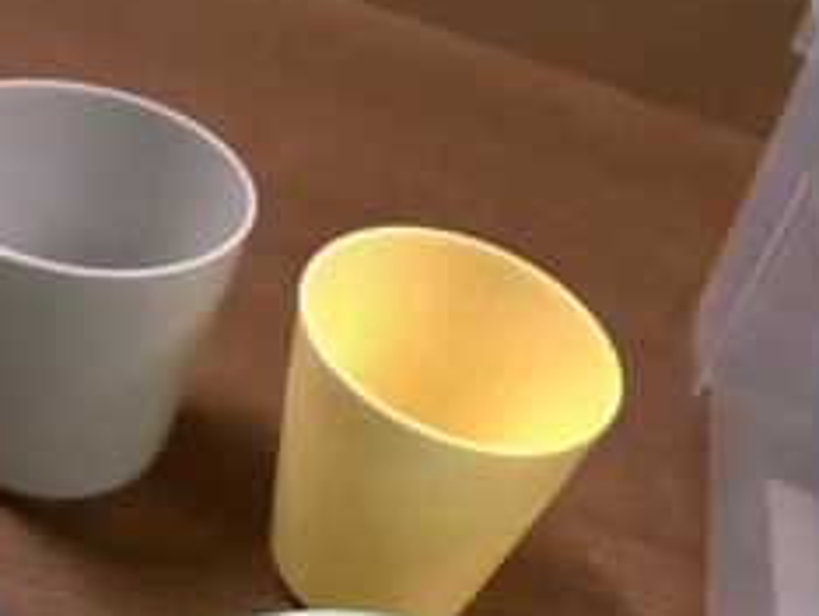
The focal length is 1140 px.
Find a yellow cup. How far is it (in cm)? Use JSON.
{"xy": [456, 379], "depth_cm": 30.2}
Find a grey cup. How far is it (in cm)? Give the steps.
Location: (82, 204)
Endpoints: (57, 80), (133, 476)
Size in the image = √((133 - 57)² + (476 - 80)²) = 403 px
Physical size ≈ 10.0 cm
Depth = focal length · physical size / size in the image = 1140 · 10.0 / 403 = 28.3 cm
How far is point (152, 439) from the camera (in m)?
0.29
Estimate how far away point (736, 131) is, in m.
0.61
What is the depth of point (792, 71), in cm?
59.0
